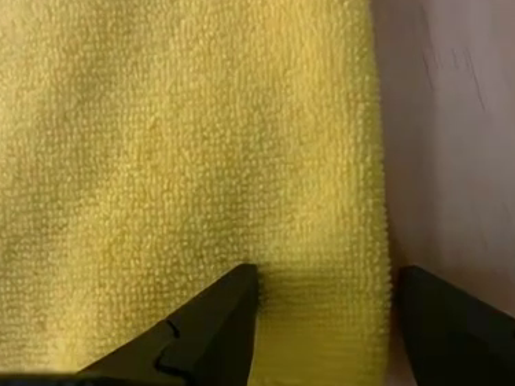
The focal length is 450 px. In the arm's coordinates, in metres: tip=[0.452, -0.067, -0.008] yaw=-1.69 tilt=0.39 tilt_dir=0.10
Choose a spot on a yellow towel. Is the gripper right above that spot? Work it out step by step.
Yellow towel: at (116, 139)
Spot straight below the gripper: (335, 287)
Offset right in the picture ≈ -0.054 m
Offset up in the picture ≈ 0.037 m
Picture right, in the arm's axes = (cos(yaw), sin(yaw)) = (cos(-1.69), sin(-1.69)) = (-0.119, -0.993)
Picture up, in the arm's axes = (-sin(yaw), cos(yaw)) = (0.993, -0.119)
Move = offset right × picture right + offset up × picture up = -0.054 × (-0.119, -0.993) + 0.037 × (0.993, -0.119) = (0.043, 0.049) m
New position = tip + move = (0.452, -0.067) + (0.043, 0.049) = (0.495, -0.018) m
Length of the move = √(0.043² + 0.049²) = 0.065 m
Lined up (within 0.02 m)? 0.065 ≥ 0.02, so no
